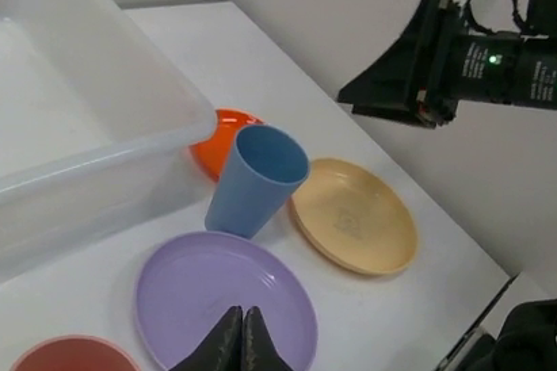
Taking depth into account, the plain tan plate at (x=348, y=214) and the blue cup at (x=255, y=178) are twenty-five centimetres apart.
Measured from the camera, the orange plate at (x=210, y=153) is sixty-nine centimetres away.
The object referred to as the blue cup is roughly thirteen centimetres long.
The real width of the blue cup is roughly eight centimetres.
Relative to the camera, the blue cup sits at a depth of fifty-three centimetres.
The plain tan plate at (x=348, y=214) has a depth from the camera of seventy-five centimetres.
